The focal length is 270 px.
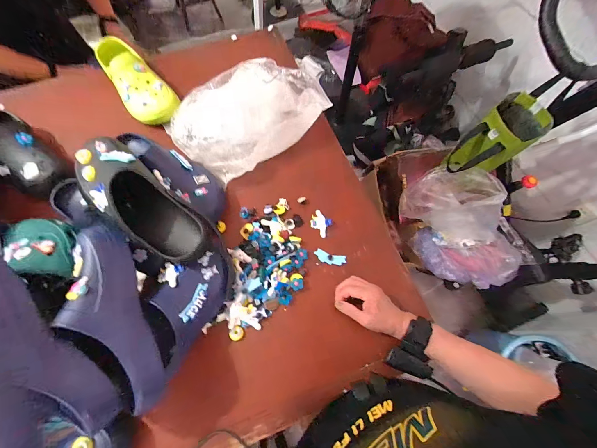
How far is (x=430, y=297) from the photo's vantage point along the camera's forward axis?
1323 mm

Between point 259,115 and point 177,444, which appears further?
point 259,115

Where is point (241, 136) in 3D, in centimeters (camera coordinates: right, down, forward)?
(-12.1, -18.6, 56.2)

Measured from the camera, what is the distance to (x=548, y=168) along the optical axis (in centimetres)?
93.4

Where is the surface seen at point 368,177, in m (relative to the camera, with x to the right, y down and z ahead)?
(0.277, -0.181, 1.046)

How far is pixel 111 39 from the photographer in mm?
651

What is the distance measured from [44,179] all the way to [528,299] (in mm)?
1616

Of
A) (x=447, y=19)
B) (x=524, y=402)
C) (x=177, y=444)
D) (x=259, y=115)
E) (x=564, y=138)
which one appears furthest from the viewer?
(x=447, y=19)

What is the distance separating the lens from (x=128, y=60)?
617mm

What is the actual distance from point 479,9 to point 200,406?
1.53 metres

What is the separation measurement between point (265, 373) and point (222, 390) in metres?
0.08

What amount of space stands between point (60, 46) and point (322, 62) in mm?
1248

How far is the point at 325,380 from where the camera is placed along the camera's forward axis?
0.45 meters

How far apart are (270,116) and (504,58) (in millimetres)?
1012

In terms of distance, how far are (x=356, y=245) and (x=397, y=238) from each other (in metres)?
0.52

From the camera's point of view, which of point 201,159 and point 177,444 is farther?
point 201,159

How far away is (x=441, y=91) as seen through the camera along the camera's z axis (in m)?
1.01

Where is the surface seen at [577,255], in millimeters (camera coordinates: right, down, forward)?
(949, 107, 906)

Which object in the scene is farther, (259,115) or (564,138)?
(564,138)

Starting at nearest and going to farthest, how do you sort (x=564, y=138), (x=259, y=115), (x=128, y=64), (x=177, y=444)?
(x=177, y=444)
(x=259, y=115)
(x=128, y=64)
(x=564, y=138)

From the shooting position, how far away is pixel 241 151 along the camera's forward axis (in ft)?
1.87

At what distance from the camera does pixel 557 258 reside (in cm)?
95.2

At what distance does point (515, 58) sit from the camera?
3.103 feet
